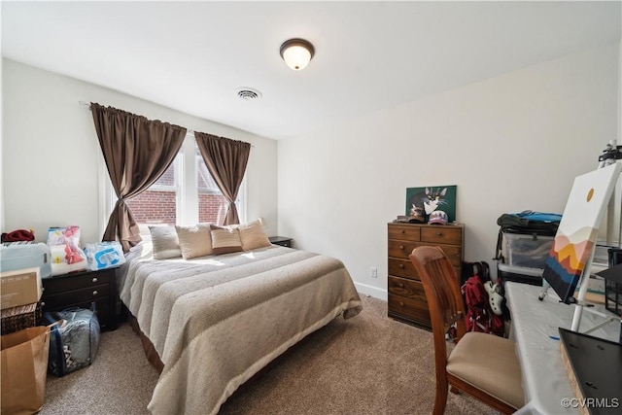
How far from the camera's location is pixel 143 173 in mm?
2609

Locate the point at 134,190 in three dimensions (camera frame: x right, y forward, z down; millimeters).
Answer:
(-2096, 2541, -196)

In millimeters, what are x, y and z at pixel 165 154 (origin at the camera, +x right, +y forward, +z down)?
(-1881, 2770, -692)

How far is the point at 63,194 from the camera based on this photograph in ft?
7.13

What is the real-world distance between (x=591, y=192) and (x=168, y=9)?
2.53 meters

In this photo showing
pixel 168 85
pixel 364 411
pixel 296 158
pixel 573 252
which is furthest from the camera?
pixel 296 158

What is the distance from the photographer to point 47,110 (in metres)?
2.08

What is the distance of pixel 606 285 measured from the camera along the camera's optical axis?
3.08ft

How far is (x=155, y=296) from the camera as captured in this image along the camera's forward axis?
1.57 meters

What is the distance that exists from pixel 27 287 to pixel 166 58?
205cm

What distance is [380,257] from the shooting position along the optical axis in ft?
9.56

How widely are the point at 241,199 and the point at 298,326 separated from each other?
8.33ft

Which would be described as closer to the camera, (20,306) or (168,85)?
(20,306)

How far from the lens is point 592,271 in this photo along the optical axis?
113 centimetres

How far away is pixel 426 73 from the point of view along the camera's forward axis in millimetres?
2074

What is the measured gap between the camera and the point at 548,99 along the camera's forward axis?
6.22 feet

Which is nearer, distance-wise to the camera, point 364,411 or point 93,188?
point 364,411

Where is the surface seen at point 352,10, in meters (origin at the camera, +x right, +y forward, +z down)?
(0.27, 1.40, -1.29)

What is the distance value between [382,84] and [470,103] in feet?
3.11

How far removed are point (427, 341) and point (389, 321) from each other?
42 cm

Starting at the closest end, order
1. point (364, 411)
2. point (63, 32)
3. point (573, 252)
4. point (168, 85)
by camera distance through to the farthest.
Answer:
point (573, 252) → point (364, 411) → point (63, 32) → point (168, 85)

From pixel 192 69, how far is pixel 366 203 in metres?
2.49

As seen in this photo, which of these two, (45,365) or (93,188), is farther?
(93,188)
